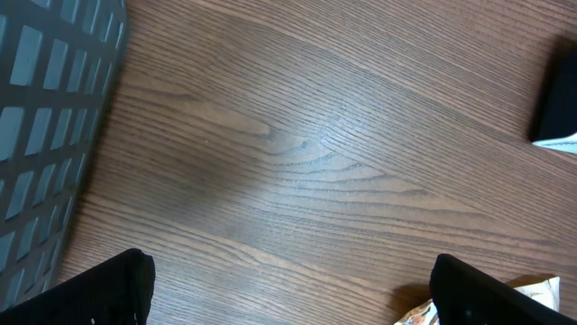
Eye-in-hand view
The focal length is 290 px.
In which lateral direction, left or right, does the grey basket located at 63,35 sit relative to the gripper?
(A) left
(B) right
A
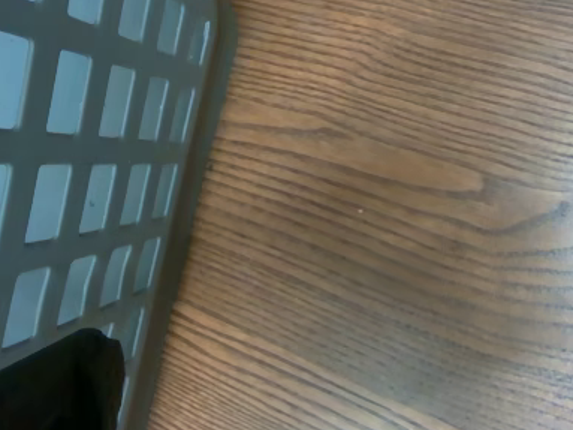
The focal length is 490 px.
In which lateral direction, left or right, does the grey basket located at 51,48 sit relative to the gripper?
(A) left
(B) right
A
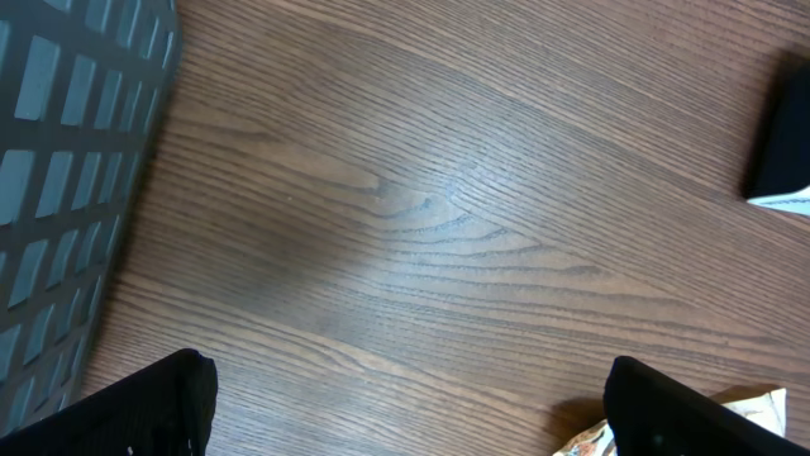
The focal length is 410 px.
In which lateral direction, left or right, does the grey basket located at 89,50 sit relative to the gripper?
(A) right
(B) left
B
